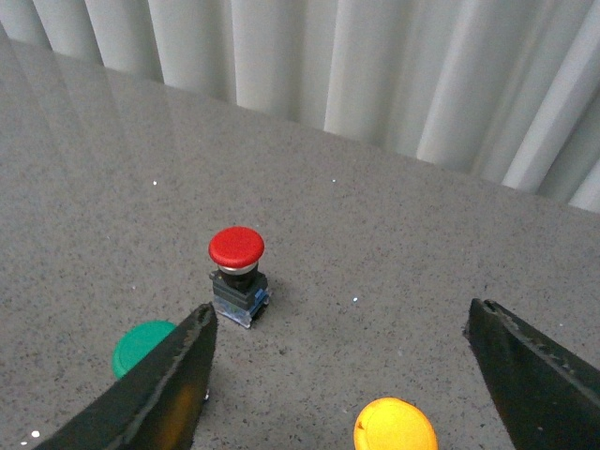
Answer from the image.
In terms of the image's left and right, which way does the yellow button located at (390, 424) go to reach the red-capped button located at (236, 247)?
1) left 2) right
1) left
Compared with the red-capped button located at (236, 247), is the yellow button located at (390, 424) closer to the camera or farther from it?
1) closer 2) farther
1) closer
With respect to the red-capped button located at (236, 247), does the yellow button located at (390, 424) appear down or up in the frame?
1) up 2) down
2) down
